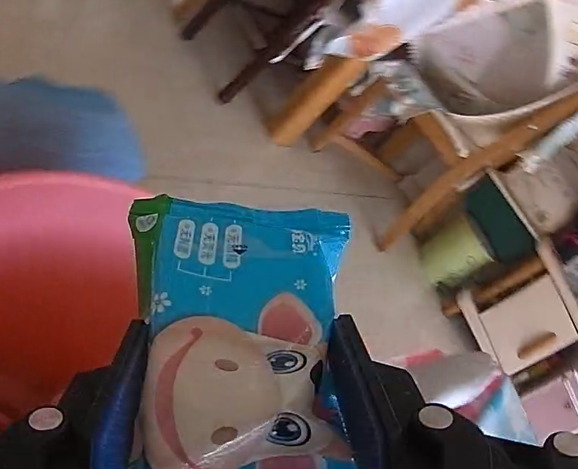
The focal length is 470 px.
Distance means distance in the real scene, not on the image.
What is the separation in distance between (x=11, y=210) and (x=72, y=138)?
0.377ft

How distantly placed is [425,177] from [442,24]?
821 mm

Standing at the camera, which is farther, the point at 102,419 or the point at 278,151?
the point at 278,151

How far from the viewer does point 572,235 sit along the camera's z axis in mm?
1381

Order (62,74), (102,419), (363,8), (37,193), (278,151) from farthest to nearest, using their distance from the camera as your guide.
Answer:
1. (278,151)
2. (363,8)
3. (62,74)
4. (37,193)
5. (102,419)

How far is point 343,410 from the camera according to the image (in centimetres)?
9.9

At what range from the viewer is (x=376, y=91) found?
1.453m

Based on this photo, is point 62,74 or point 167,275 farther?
point 62,74

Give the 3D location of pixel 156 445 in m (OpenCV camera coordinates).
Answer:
(-0.027, 0.046, 0.089)

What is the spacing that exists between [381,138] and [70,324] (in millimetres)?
1905

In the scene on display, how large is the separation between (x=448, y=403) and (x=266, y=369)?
32.8 centimetres

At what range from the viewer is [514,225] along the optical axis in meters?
1.487

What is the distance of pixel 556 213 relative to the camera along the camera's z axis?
1448 millimetres

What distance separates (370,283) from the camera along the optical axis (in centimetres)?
137.5

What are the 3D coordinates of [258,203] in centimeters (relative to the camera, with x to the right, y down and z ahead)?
(-8.0, -8.3, 121.9)

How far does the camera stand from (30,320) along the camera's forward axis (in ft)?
0.692

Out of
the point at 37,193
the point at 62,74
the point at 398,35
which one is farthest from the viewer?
the point at 398,35

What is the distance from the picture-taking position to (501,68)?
1242 millimetres

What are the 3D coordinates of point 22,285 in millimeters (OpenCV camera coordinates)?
(-128, 26, 197)

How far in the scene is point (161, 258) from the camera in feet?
0.417

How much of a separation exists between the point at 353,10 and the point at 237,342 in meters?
1.231

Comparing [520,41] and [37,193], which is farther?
[520,41]

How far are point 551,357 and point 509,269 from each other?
1.137 ft
